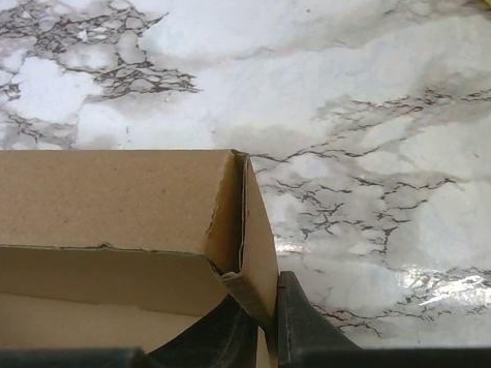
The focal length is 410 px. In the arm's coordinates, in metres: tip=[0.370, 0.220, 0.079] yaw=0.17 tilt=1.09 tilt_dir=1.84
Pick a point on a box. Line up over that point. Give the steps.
Box: pixel (153, 216)
Spot straight below the gripper: (269, 282)
Gap right in the image ~ -0.007 m
Gap up in the image ~ 0.007 m
Image right, in the arm's axes = (cos(yaw), sin(yaw)) = (cos(0.17), sin(0.17)) = (0.986, 0.169)
Image up, in the arm's axes = (-sin(yaw), cos(yaw)) = (-0.169, 0.986)
Move = gap right * image right + gap up * image up = -0.007 * (0.986, 0.169) + 0.007 * (-0.169, 0.986) = (-0.008, 0.006) m
Target = tip + move = (0.370, 0.220) + (-0.008, 0.006) = (0.362, 0.226) m
Distance to move = sqrt((-0.008)**2 + 0.006**2) = 0.010 m
Already lined up (within 0.02 m)? 0.010 < 0.02, so yes
